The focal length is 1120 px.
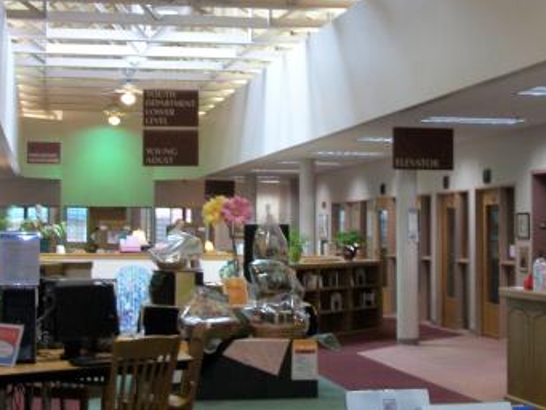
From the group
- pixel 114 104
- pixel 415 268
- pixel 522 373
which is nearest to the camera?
pixel 522 373

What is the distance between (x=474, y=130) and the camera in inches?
604

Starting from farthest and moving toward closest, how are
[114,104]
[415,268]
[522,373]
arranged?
[114,104]
[415,268]
[522,373]

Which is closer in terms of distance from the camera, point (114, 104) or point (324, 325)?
point (324, 325)

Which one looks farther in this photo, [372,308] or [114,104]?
[114,104]

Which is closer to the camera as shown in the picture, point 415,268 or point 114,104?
point 415,268

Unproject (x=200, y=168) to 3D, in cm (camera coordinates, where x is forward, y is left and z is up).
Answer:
(2680, 171, 86)

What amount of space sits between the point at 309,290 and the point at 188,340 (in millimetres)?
8938

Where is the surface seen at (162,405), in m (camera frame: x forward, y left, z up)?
(6.48, 0.63, -1.14)

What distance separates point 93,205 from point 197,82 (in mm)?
5557

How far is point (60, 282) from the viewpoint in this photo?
7036mm

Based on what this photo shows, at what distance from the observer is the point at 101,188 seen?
26834 millimetres

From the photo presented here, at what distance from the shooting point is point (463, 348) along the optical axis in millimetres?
14966

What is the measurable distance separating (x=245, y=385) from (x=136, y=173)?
1676 centimetres

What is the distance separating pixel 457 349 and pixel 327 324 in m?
2.55

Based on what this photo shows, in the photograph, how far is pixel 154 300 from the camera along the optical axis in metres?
9.13

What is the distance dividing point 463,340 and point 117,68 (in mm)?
8062

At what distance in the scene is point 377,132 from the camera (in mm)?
14537

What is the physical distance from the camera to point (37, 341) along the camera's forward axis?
6.90m

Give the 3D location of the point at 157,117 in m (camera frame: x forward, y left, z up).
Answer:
(16.62, 1.70, 1.29)

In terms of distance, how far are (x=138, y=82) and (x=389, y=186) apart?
546cm

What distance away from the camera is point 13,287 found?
6.56 metres

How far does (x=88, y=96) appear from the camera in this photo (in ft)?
80.9
